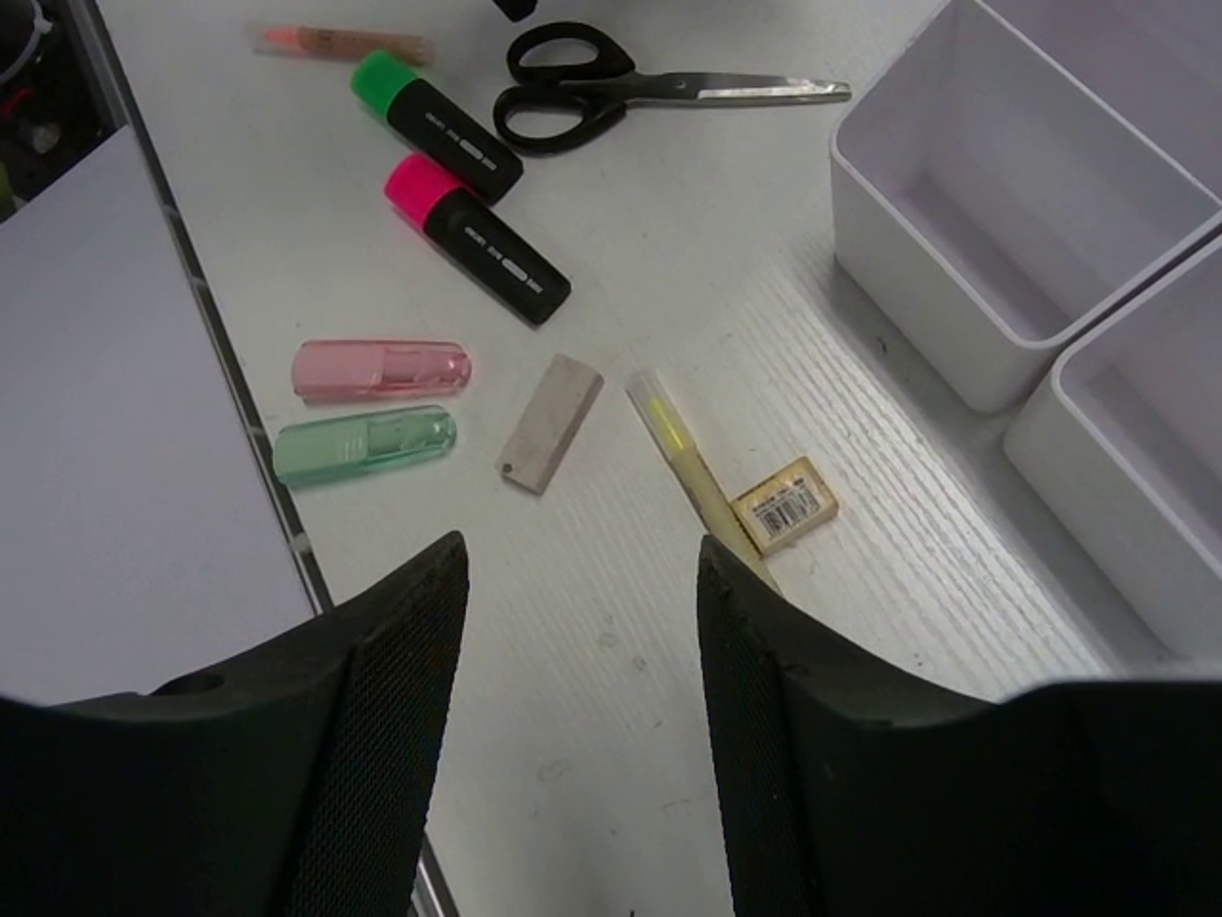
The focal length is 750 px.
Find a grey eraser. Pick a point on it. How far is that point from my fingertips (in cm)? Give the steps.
Where the fingertips would meet: pixel (579, 553), depth: about 14.9 cm
Grey eraser: pixel (552, 423), depth: about 29.9 cm
Ahead = object depth - fingertip depth = 29.9 - 14.9 = 15.0 cm
Right of the fingertips: about -1.7 cm
Down from the fingertips: about -3.5 cm
Total distance = sqrt(ahead^2 + right^2 + down^2) = sqrt(15.0^2 + (-1.7)^2 + (-3.5)^2) = 15.5 cm
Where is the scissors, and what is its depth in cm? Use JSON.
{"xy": [652, 83], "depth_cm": 32.9}
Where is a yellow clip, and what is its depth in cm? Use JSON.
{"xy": [684, 459], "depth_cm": 28.4}
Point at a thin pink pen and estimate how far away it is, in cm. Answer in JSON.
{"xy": [344, 42], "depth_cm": 38.4}
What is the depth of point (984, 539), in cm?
25.7
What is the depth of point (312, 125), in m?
0.386
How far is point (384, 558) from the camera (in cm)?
31.9
